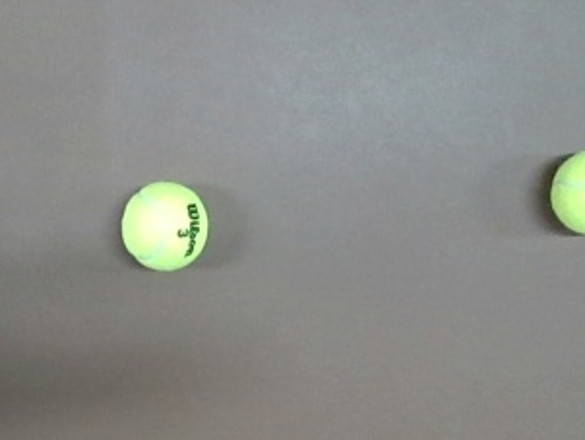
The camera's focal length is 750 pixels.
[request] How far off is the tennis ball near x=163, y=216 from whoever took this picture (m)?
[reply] 0.557 m
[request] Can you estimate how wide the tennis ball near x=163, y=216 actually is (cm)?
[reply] 6.4 cm
